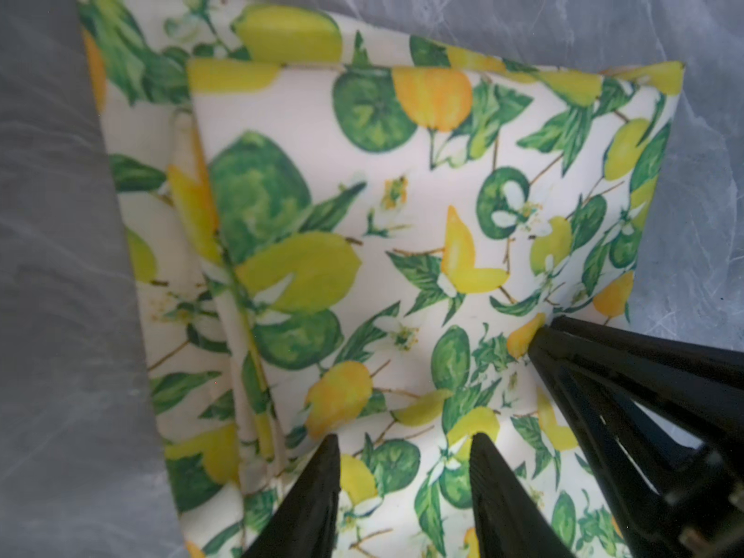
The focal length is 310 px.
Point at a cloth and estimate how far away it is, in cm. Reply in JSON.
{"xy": [404, 210], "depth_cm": 8.2}
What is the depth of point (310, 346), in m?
0.09
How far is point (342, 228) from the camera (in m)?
0.08
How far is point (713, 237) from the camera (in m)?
0.21
